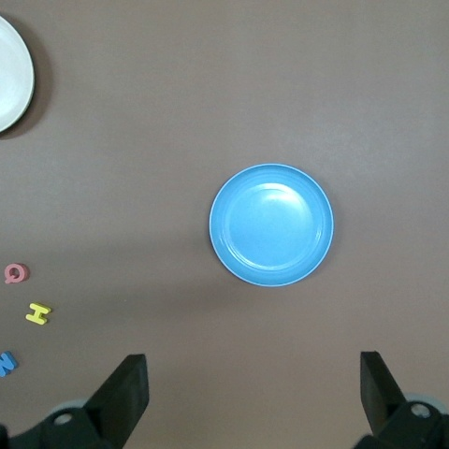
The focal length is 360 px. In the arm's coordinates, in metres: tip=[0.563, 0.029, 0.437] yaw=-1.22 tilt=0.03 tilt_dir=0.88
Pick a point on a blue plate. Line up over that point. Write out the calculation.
Blue plate: pixel (270, 225)
Going straight down, the gripper lands at: (273, 237)
Error right in the picture ~ -0.004 m
Error up in the picture ~ 0.019 m
Picture right, in the arm's axes = (cos(yaw), sin(yaw)) = (cos(-1.22), sin(-1.22)) = (0.344, -0.939)
Picture up, in the arm's axes = (-sin(yaw), cos(yaw)) = (0.939, 0.344)
Move = error right * picture right + error up * picture up = -0.004 * (0.344, -0.939) + 0.019 * (0.939, 0.344) = (0.016, 0.010) m
Goal = tip + move = (0.563, 0.029) + (0.016, 0.010) = (0.579, 0.039) m
Distance to move = sqrt(0.016**2 + 0.010**2) = 0.019 m
Lined up before the move (within 0.02 m)? 0.019 < 0.02, so yes
